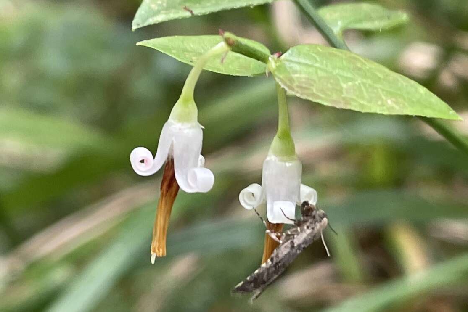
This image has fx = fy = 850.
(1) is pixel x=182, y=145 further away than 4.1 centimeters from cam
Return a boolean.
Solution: True
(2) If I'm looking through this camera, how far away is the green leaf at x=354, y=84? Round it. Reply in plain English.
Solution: The camera is separated from the green leaf at x=354, y=84 by 7 centimeters.
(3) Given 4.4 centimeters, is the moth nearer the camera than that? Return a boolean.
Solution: False
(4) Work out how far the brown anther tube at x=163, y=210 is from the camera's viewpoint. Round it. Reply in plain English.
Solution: The estimated depth of the brown anther tube at x=163, y=210 from the camera is 7 centimeters.
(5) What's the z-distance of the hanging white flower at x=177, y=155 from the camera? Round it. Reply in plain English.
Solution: Relative to the camera, the hanging white flower at x=177, y=155 sits at a depth of 7 centimeters.
